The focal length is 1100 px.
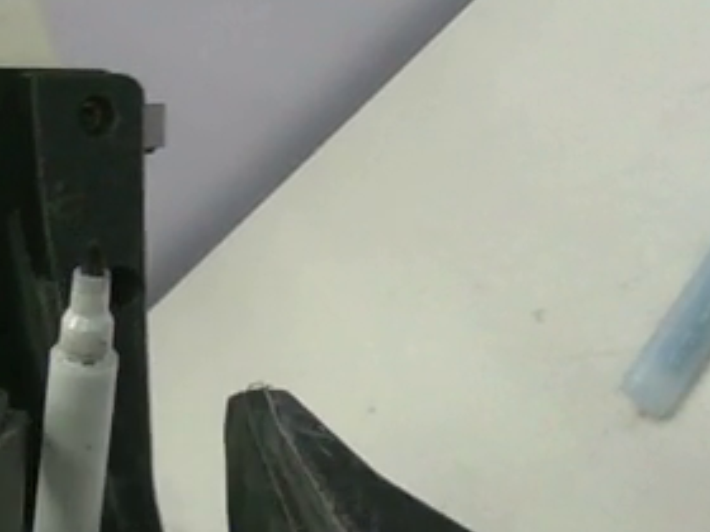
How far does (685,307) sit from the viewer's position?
50.6cm

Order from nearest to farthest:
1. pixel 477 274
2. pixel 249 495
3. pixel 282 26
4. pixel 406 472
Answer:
pixel 249 495 → pixel 406 472 → pixel 477 274 → pixel 282 26

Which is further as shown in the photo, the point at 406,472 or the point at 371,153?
the point at 371,153

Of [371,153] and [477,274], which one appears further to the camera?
[371,153]

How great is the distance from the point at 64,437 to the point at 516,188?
1.621 feet

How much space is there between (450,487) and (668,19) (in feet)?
0.926

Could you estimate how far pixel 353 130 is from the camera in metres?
0.730

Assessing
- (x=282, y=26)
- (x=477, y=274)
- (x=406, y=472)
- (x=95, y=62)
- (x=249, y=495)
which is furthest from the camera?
(x=282, y=26)

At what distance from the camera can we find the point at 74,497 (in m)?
0.153

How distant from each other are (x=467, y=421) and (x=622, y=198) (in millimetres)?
136

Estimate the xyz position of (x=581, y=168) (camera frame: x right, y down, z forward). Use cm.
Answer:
(11.4, -5.1, 60.5)

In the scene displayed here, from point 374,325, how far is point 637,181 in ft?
0.508

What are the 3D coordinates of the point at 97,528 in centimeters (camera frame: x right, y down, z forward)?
(-3.8, 3.9, 15.9)

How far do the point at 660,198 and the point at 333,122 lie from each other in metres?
0.256

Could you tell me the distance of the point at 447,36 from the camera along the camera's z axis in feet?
2.392

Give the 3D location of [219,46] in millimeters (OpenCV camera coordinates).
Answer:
(-87, -138, 693)

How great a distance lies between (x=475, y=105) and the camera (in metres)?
0.680

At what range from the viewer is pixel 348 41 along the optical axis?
0.734 m

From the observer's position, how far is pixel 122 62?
667 millimetres

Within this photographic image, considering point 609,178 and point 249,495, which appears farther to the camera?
point 609,178

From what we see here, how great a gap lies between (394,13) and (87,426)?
0.623m

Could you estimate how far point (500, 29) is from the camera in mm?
703

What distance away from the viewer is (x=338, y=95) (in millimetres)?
751
